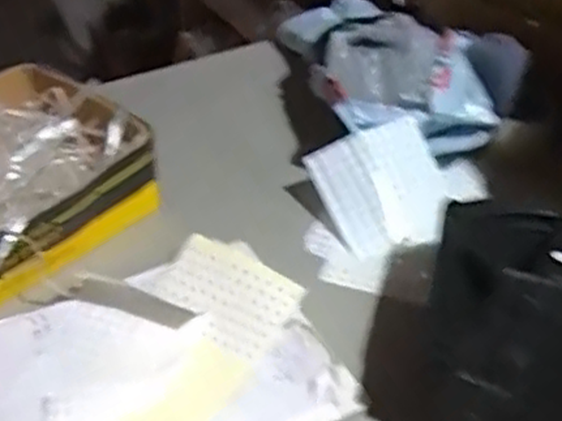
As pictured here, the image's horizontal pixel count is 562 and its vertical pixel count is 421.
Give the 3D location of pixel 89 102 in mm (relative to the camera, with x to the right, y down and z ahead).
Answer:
(-201, -114, 804)

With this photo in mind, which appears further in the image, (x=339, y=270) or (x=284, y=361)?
(x=339, y=270)

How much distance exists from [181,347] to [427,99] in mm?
396

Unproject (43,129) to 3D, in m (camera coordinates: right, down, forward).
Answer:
(-0.239, -0.082, 0.767)

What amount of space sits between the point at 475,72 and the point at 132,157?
38.9 cm

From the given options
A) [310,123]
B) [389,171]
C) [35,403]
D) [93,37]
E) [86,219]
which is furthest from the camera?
[93,37]

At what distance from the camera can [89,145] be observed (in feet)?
2.721

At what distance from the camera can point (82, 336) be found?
68.2 cm

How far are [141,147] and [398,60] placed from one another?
1.047 feet

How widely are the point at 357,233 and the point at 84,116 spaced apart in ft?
1.016

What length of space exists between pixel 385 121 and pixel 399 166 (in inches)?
1.95

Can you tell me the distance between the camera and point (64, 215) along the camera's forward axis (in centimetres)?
70.7

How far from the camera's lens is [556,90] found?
35.52 inches

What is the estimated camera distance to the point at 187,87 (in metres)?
1.071

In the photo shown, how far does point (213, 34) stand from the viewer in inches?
67.41

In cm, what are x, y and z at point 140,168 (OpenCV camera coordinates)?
(-13.9, -4.1, 76.6)

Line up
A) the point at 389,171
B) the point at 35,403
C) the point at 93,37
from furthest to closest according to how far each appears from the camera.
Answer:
the point at 93,37, the point at 389,171, the point at 35,403

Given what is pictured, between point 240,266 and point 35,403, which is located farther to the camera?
point 240,266

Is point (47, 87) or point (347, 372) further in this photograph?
point (47, 87)

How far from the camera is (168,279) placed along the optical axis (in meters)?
0.719

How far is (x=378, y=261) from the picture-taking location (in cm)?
78.1

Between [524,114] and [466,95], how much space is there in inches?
3.20

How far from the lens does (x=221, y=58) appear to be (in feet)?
3.650
